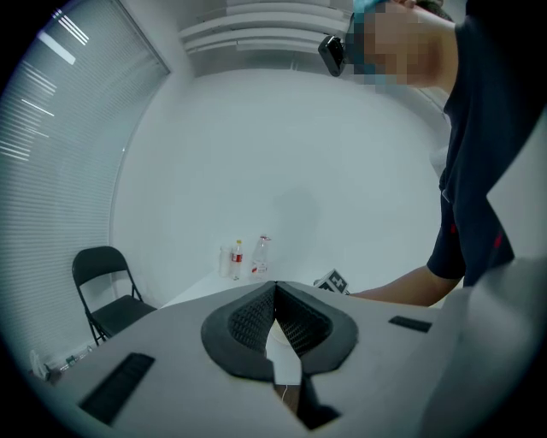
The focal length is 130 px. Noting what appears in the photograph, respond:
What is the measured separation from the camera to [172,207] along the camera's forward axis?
0.814m

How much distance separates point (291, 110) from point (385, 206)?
1.023 m

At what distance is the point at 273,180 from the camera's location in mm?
803

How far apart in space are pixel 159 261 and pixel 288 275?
0.992 m

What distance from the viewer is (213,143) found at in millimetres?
838

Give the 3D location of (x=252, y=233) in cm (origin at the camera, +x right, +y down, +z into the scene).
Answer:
(-13.4, 9.6, 78.7)

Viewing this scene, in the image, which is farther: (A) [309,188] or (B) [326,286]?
(A) [309,188]

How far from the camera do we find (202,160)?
83.1 cm

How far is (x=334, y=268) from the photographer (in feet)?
2.504

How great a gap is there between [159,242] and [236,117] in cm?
115.2

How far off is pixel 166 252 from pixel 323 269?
1132 millimetres

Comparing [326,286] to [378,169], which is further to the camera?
[378,169]

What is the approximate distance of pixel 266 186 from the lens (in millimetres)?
802

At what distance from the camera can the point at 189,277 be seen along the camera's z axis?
2.573 feet

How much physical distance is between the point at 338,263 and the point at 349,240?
16.8cm

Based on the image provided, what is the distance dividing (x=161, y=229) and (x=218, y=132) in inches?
34.27

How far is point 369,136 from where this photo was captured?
80.4cm

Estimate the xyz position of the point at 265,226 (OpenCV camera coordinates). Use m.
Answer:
(-0.055, 0.048, 0.787)

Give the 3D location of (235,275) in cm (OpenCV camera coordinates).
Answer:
(-24.4, 35.6, 75.5)

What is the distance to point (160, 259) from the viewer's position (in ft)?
2.579
